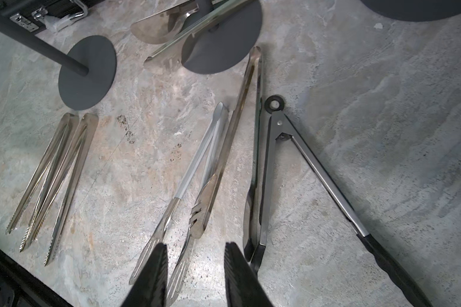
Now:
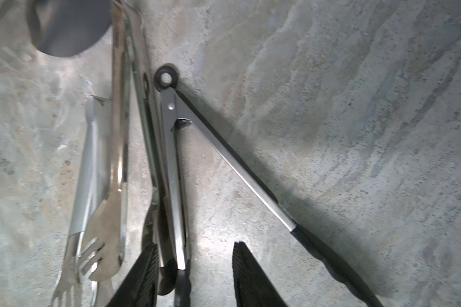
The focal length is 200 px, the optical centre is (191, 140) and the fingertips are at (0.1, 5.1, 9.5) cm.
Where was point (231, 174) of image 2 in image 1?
[313, 185]
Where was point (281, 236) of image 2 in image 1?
[348, 246]
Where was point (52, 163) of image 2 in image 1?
[166, 143]
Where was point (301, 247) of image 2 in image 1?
[366, 259]
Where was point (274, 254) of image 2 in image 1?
[340, 260]
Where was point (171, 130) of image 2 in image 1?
[275, 139]
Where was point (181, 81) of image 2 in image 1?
[286, 108]
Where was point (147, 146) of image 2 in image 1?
[253, 147]
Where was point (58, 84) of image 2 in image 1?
[188, 90]
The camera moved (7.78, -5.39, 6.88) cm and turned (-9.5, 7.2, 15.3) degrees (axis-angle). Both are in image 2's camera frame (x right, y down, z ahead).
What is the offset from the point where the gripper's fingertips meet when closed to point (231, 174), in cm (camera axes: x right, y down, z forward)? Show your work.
Match in image 1: (313, 185)
Lens distortion: small
Without the rotation = (313, 185) rotated by (9.5, -7.2, -15.3) degrees = (283, 122)
Shift in x = 283 - 231 = 52 px
Pixels from centre = 283 - 191 = 92 px
Depth = (focal length * move right - pixels from centre * move ahead) / shift = (200 * 7.78 - 92 * 6.88) / 52 = (1556 - 632.96) / 52 = 923.04 / 52 = 17.8 cm
Right of the camera = (x - centre x) * depth / focal length = (231 - 191) * 17.8 / 200 = 3.6 cm
Down from the camera = (y - centre y) * depth / focal length = (174 - 140) * 17.8 / 200 = 3.0 cm
From the fingertips = (right, down, depth) - fingertips = (3.6, 3.0, 17.8) - (0.1, 5.1, 9.5) = (3.5, -2.1, 8.3) cm
Between the fingers? no
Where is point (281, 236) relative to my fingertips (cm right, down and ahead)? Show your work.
Match in image 1: (348, 246)
Lens distortion: small
Without the rotation = (348, 246) rotated by (9.5, -7.2, -15.3) degrees = (319, 165)
Shift in y = 165 - 236 = -71 px
Pixels from centre = 165 - 140 = 25 px
Depth = (focal length * move down - pixels from centre * move ahead) / shift = (200 * (-5.39) - 25 * 6.88) / (-71) = (-1078 - 172) / (-71) = -1250 / (-71) = 17.6 cm
Right of the camera ~ 7.9 cm
Down from the camera ~ 7.9 cm
From the fingertips = (right, down, depth) - fingertips = (7.9, 7.9, 17.6) - (0.1, 5.1, 9.5) = (7.8, 2.8, 8.1) cm
Between the fingers? no
